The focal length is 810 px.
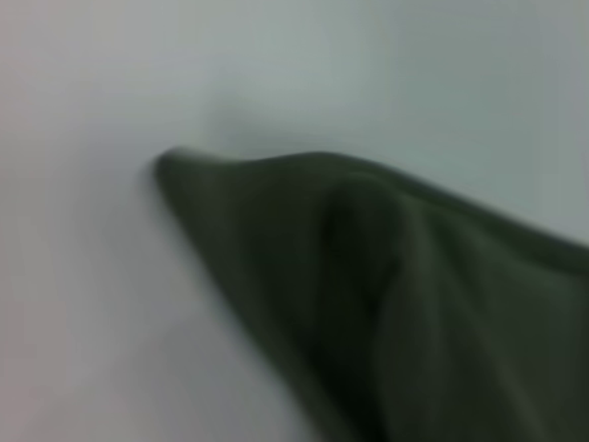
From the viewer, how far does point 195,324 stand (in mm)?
264

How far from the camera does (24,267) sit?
0.25 m

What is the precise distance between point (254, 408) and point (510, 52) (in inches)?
7.47

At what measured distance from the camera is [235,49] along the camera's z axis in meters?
0.30

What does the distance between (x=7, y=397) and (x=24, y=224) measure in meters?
0.05

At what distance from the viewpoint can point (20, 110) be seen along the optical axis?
0.859 ft

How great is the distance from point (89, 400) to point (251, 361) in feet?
0.17

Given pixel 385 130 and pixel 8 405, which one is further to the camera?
pixel 385 130

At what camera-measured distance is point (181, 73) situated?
11.29 inches

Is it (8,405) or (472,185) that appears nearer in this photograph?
(8,405)

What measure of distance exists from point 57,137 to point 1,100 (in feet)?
0.07

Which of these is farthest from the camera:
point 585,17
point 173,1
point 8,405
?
point 585,17

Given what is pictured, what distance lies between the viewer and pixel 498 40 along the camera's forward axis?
34.6 centimetres

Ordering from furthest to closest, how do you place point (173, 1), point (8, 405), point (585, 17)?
point (585, 17), point (173, 1), point (8, 405)

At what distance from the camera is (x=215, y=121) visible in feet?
0.94

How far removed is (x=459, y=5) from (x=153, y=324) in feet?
0.62

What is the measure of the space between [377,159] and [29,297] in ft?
0.44

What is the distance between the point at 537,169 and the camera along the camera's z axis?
33.6cm

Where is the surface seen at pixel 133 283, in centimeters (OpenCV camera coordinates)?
(-5.1, 2.0, 26.0)

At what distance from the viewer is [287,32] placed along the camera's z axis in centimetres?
30.8

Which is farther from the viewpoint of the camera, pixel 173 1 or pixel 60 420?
pixel 173 1

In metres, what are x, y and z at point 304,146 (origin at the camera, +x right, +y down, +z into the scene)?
(0.004, -0.028, 0.298)

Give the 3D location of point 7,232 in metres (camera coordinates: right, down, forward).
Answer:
(-0.087, 0.004, 0.250)
